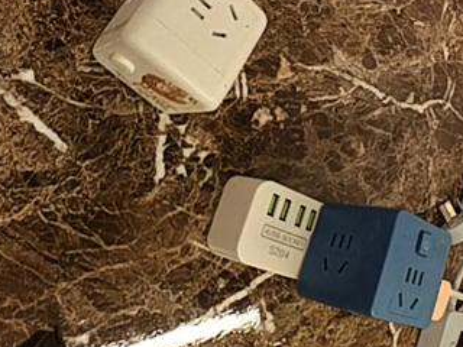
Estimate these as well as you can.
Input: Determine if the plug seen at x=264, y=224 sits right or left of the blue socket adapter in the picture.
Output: left
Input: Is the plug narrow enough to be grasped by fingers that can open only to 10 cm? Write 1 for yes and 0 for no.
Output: 1
